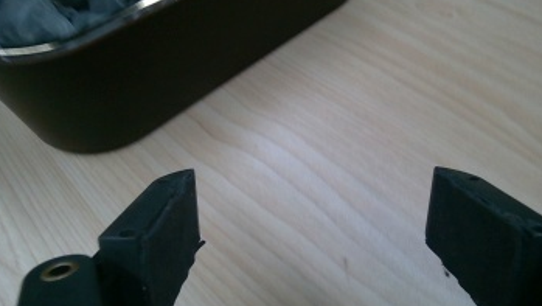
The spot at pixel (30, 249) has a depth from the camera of 15.5 centimetres.
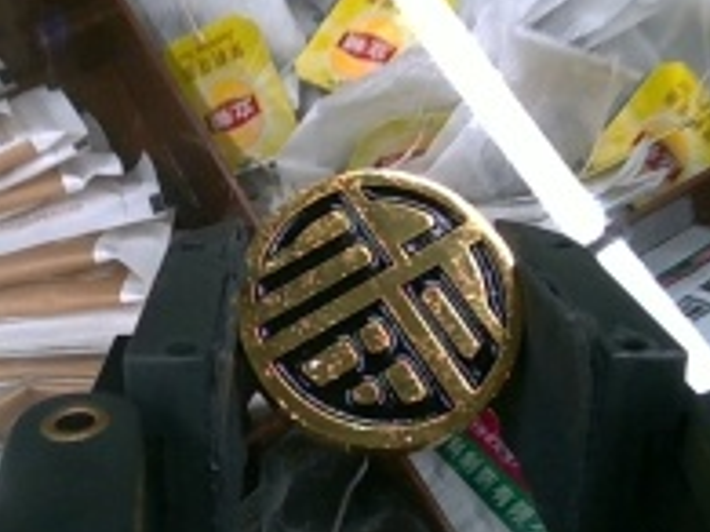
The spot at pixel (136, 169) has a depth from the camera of 16.6 centimetres.
